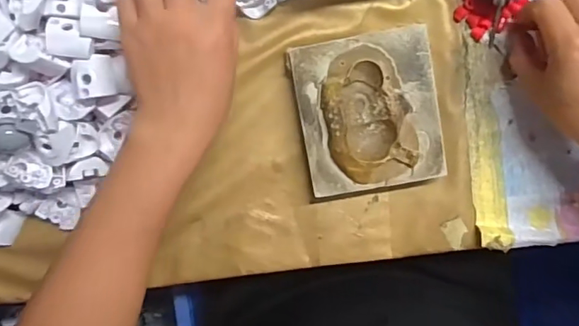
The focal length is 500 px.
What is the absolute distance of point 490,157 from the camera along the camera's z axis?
407 millimetres

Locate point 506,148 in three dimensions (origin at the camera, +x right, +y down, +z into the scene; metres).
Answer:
(0.175, -0.012, 0.407)

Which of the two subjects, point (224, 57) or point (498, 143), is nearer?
point (224, 57)

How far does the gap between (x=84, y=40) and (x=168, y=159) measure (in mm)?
111

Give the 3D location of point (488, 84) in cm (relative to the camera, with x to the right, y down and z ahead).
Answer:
(15.7, -6.2, 39.9)

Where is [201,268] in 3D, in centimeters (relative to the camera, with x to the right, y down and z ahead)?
(-7.6, 9.1, 43.5)

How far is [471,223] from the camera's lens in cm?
41.5

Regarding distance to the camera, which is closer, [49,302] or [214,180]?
[49,302]

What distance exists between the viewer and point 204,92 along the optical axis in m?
0.314

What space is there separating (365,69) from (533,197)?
17.6cm

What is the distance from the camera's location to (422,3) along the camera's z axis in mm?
391

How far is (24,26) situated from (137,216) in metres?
0.153

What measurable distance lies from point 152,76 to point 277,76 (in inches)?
4.90

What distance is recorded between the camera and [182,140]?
1.027 feet

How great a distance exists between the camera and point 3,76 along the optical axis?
351 millimetres

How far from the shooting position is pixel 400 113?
37.6 cm

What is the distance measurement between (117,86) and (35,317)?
0.535ft

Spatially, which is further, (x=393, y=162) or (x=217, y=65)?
(x=393, y=162)

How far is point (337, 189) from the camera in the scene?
0.393 meters

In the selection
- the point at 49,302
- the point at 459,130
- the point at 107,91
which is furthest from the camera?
the point at 459,130

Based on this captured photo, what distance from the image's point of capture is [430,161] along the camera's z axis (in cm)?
38.7

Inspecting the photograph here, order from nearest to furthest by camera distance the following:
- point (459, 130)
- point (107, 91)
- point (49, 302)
point (49, 302)
point (107, 91)
point (459, 130)

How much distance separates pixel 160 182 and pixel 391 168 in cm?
17.5
